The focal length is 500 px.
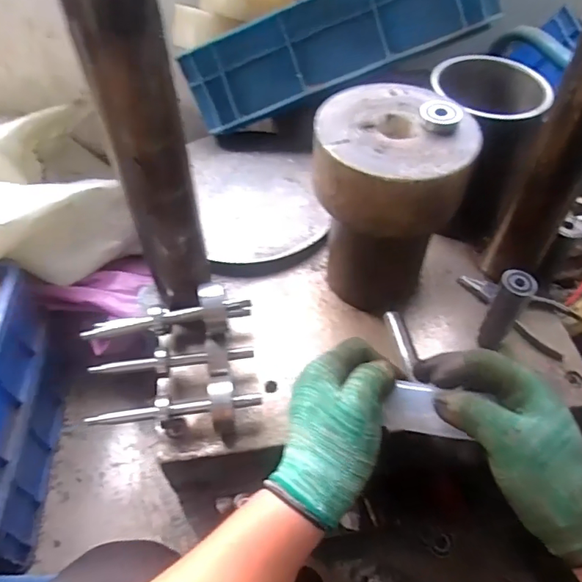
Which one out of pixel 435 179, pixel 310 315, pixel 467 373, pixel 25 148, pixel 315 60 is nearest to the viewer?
pixel 467 373

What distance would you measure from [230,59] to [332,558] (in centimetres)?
77.4

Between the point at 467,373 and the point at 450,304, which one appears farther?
the point at 450,304

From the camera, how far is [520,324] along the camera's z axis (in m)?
0.585

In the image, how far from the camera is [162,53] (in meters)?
0.369

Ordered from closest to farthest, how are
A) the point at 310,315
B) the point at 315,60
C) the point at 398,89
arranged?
the point at 398,89
the point at 310,315
the point at 315,60

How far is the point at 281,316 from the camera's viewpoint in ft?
1.957

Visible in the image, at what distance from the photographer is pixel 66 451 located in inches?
37.19

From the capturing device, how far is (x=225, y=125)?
28.19 inches

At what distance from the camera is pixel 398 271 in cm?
58.6

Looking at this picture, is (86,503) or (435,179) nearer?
(435,179)

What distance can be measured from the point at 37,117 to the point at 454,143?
755mm

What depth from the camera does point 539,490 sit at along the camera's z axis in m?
0.316

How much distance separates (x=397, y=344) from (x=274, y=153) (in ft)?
1.155

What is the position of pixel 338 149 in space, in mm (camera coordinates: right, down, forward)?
(41, -123, 431)

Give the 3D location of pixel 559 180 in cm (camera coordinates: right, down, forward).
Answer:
(27.3, -11.3, 50.3)

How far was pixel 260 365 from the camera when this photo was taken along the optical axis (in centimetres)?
55.6

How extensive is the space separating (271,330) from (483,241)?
302mm

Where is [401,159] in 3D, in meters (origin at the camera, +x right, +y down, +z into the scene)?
(0.093, -0.111, 0.421)

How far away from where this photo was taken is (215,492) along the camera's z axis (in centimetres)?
59.1

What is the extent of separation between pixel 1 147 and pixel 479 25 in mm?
765

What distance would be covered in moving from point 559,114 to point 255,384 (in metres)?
0.395

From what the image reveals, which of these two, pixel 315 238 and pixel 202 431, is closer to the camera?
pixel 202 431
